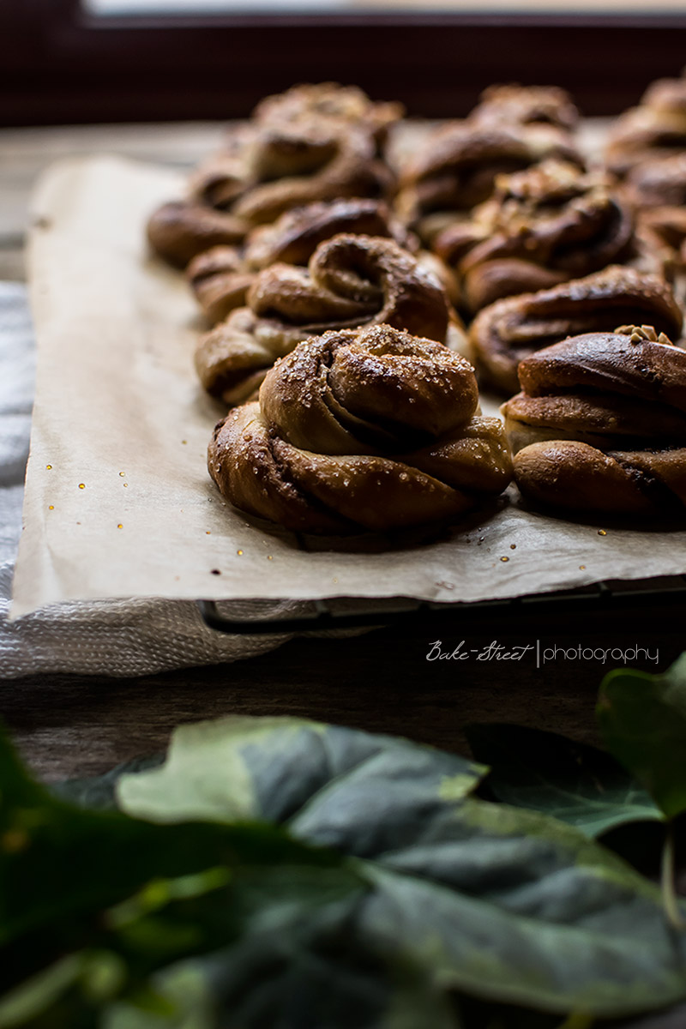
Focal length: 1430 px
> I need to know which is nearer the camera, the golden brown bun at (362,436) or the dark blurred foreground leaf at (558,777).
The dark blurred foreground leaf
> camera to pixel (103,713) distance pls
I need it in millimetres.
388 mm
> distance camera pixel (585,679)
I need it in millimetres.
398 mm
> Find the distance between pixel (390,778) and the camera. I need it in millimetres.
324 mm
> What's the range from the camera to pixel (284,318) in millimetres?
500 mm
